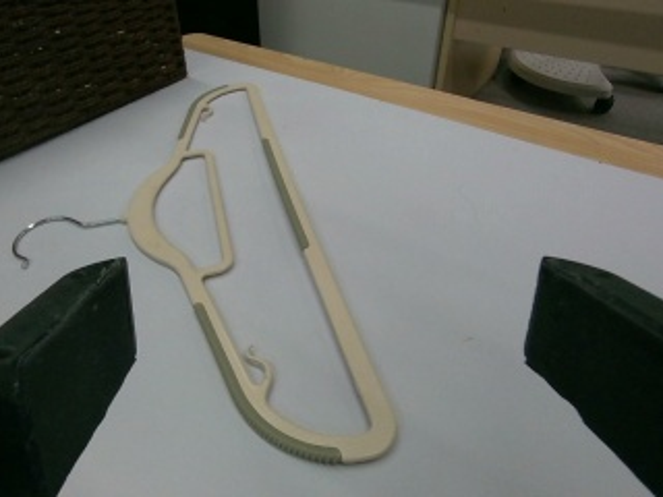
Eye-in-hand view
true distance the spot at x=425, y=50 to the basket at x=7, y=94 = 1330 millimeters.
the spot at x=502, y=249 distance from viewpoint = 301 millimeters.
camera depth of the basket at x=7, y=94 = 365 millimeters.
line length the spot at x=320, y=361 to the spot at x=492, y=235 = 151 millimeters.
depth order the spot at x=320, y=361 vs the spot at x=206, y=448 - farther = The spot at x=320, y=361.
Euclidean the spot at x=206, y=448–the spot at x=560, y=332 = 169 millimeters.
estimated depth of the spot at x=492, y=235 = 311 millimeters.
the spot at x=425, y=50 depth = 1457 millimeters.
